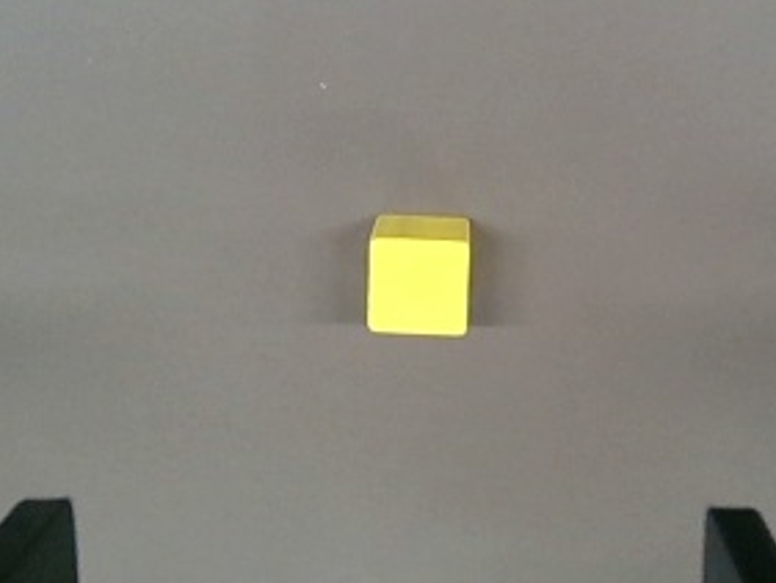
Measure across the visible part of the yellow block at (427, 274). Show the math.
Actual size ~ 5.0 cm
Edges: (368, 274), (470, 274)
Size in the image = 470 - 368 = 102 px
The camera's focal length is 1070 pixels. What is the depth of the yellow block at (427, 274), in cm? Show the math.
Distance from the camera = focal length * actual size / size in the image = 1070 * 5.0 / 102 = 52.5 cm
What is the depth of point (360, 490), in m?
0.609
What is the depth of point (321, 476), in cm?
60.8
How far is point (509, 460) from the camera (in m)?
0.605
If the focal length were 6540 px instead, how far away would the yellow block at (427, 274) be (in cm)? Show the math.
Distance from the camera = focal length * actual size / size in the image = 6540 * 5.0 / 102 = 320.6 cm
